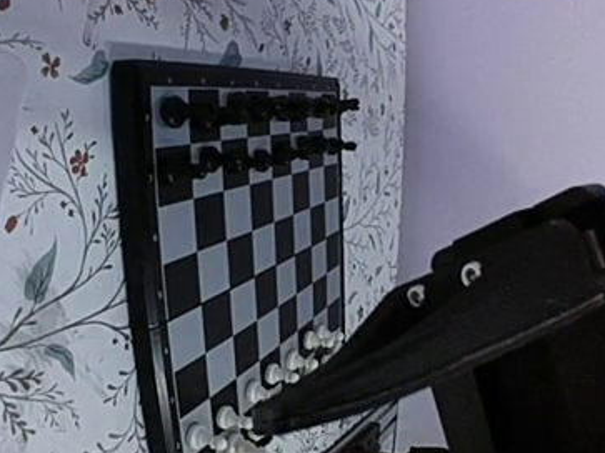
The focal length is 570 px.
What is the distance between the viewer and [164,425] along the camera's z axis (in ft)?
1.012

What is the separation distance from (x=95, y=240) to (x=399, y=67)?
0.580 m

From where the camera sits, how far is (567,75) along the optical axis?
2.395 ft

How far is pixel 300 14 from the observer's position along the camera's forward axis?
0.472 meters

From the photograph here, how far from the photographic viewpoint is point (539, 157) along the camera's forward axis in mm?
744

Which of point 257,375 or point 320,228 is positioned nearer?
point 257,375

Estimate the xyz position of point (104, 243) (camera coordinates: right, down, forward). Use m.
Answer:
(-0.102, 0.009, 0.281)

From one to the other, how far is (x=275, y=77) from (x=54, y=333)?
242 mm

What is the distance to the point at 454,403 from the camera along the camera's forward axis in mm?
161

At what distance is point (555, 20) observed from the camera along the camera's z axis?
29.04 inches

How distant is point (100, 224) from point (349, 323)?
0.390 m

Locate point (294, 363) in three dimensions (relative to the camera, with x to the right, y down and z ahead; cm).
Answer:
(-0.6, 10.9, 44.4)

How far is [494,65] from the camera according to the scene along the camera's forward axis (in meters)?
0.775

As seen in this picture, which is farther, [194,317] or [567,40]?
[567,40]

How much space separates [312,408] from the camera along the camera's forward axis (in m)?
0.102

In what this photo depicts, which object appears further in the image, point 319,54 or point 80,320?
point 319,54

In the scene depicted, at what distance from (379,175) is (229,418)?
40.4 cm

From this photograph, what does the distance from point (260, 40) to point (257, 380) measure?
0.823 feet

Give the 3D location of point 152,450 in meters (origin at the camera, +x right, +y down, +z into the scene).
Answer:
(-0.089, 0.135, 0.316)

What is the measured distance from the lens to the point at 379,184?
2.252 feet

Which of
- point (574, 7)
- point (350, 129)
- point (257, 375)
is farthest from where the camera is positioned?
point (574, 7)

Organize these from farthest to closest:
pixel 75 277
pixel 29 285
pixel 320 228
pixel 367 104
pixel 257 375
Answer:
1. pixel 367 104
2. pixel 320 228
3. pixel 257 375
4. pixel 75 277
5. pixel 29 285

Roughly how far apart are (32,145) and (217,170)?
129mm
